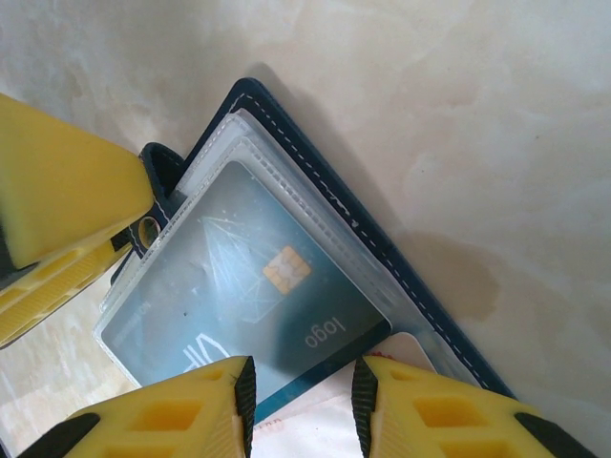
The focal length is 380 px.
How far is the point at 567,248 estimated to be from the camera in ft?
0.234

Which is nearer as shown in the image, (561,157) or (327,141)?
(561,157)

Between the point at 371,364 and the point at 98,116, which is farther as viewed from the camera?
the point at 98,116

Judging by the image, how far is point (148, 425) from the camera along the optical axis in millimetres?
68

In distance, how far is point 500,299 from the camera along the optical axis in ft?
0.259

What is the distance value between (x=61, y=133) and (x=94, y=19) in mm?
85

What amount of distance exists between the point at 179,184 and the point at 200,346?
47mm

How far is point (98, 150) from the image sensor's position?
0.086 metres

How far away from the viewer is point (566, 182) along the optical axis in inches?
2.75

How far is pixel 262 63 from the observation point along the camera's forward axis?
0.332ft

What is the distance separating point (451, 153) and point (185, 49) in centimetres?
8.6

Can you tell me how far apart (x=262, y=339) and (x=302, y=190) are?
40mm

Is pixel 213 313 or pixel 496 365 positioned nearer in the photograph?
pixel 496 365

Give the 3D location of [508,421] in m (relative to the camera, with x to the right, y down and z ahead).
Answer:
(0.033, 0.031, 0.061)

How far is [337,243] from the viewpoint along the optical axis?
85mm

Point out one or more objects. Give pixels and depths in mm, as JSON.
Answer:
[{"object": "teal chip card", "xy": [239, 295], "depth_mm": 98}]

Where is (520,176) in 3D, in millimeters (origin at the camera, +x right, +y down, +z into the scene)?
(43, -11, 74)

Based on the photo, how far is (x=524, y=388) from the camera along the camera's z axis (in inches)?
3.11
